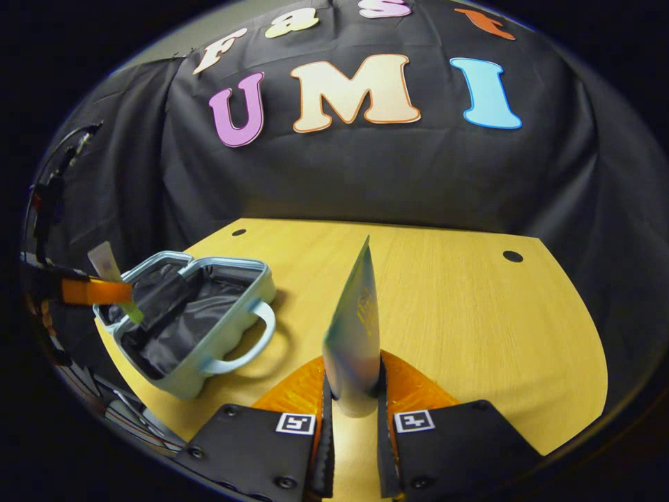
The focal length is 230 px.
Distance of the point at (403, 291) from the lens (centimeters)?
39.2 centimetres
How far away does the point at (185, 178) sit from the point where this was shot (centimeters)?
80.7 centimetres
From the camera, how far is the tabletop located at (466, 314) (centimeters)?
31.0 centimetres
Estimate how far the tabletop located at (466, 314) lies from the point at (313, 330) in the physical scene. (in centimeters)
25.7 centimetres
